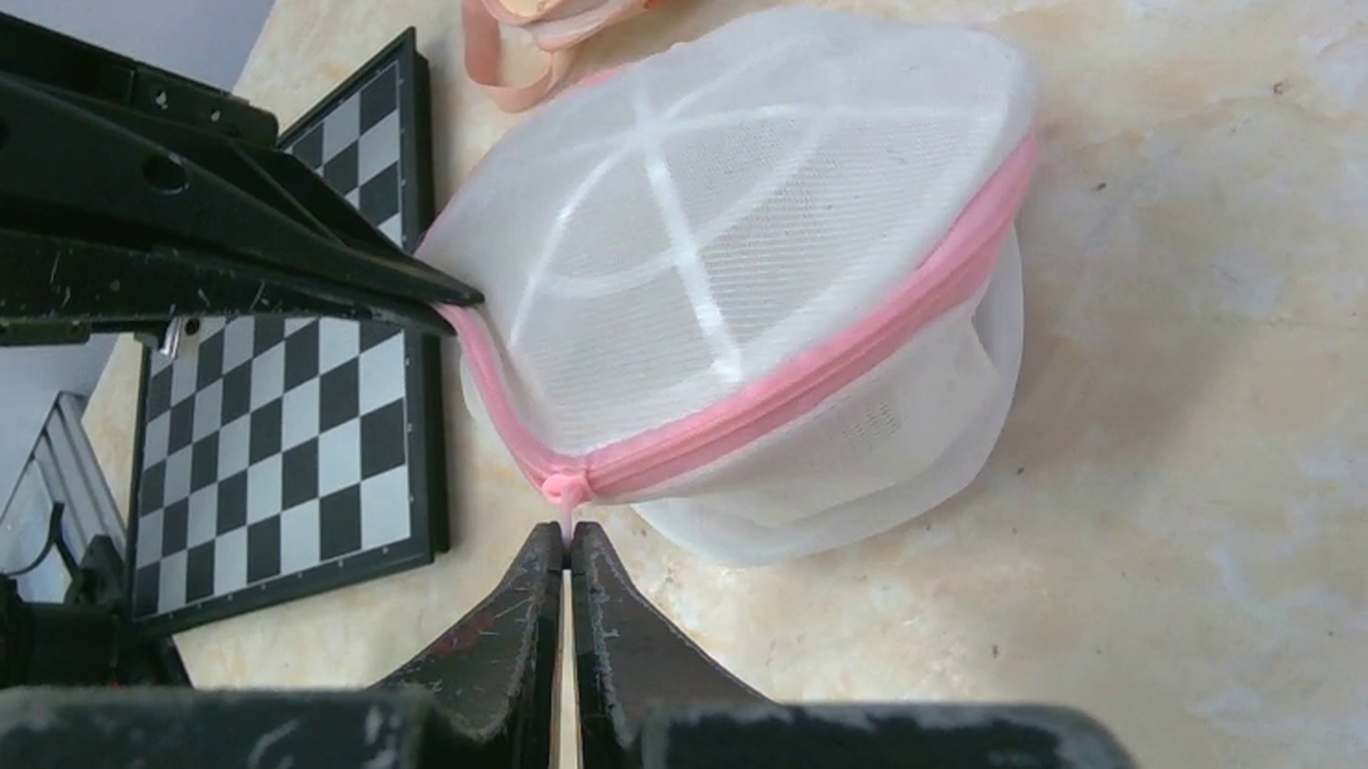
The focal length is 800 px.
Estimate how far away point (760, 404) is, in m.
0.15
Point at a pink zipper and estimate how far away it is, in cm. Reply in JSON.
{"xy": [633, 465], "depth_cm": 15.8}
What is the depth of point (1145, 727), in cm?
21.0
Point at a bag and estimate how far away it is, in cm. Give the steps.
Pixel: (725, 231)
Endpoints: (467, 388), (1021, 206)
Size in the image = sqrt((1021 - 467)^2 + (388 - 206)^2) = 583 px
True size: about 12.2 cm
Distance = focal length * true size / size in the image = 800 * 12.2 / 583 = 16.7 cm
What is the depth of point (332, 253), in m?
0.20
